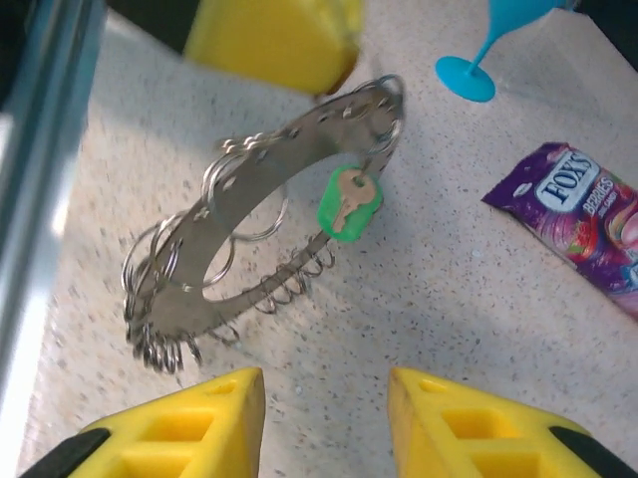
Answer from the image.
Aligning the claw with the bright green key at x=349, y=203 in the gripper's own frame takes 1.0 cm to the right and 1.8 cm up.
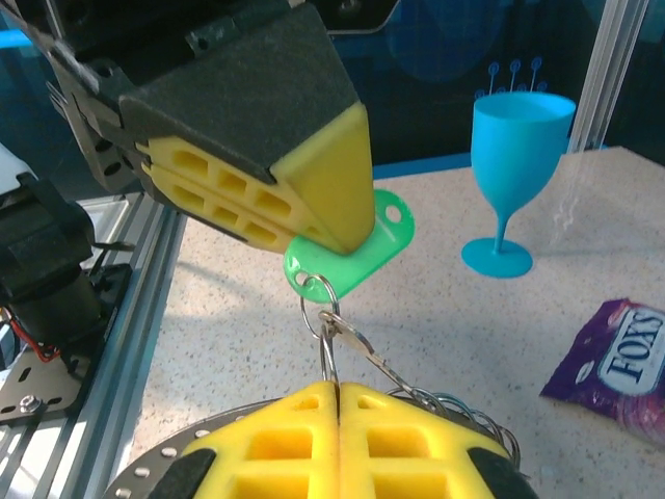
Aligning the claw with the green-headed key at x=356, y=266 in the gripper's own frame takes 0.5 cm to the right and 1.5 cm up.
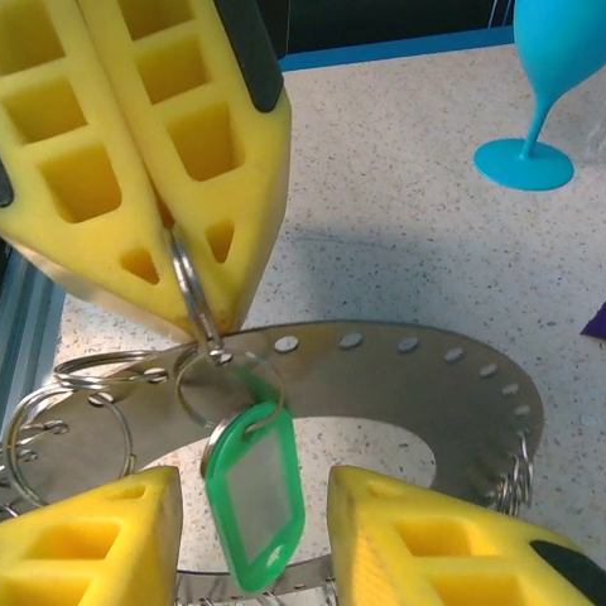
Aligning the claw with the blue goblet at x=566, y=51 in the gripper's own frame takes 20.0 cm to the right and 8.1 cm up.
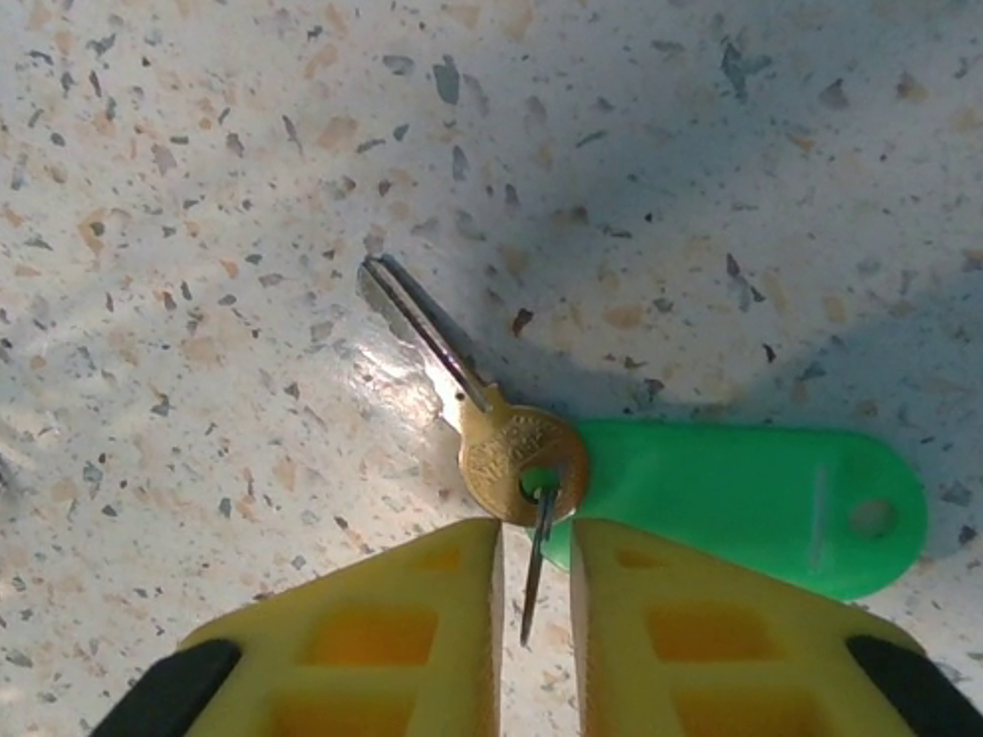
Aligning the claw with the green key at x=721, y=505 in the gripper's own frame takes 2.2 cm to the right and 0.5 cm up.
